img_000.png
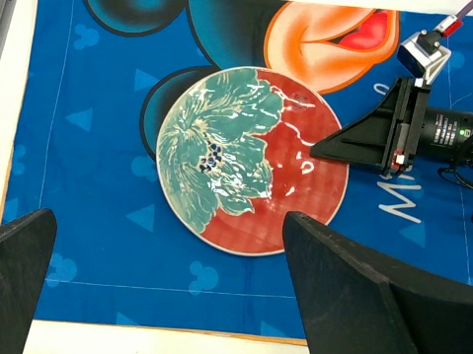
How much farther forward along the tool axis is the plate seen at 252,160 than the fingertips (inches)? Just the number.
8.5
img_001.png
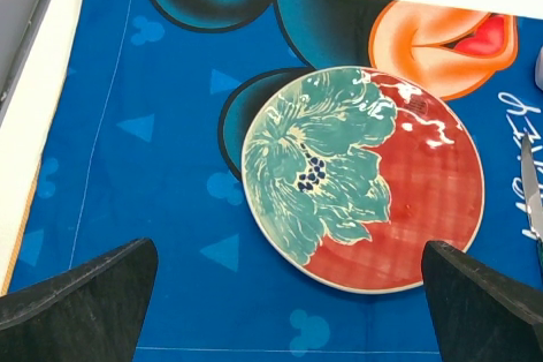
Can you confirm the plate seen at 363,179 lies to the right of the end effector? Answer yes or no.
Yes.
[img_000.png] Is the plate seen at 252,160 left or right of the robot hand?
right
